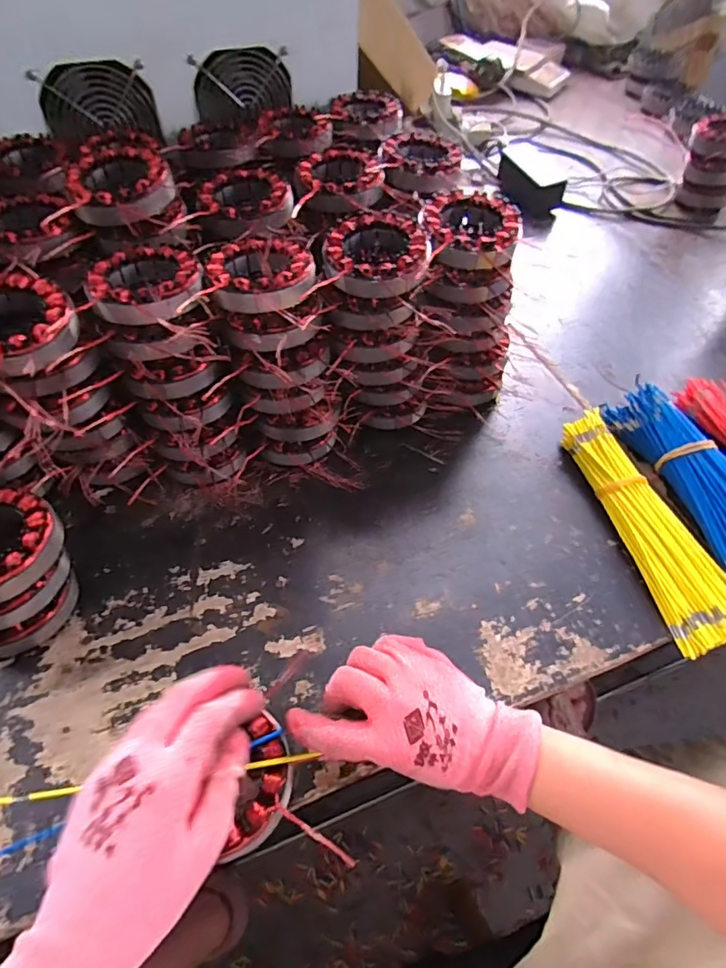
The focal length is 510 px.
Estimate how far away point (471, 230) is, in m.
0.443
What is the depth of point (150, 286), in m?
0.389
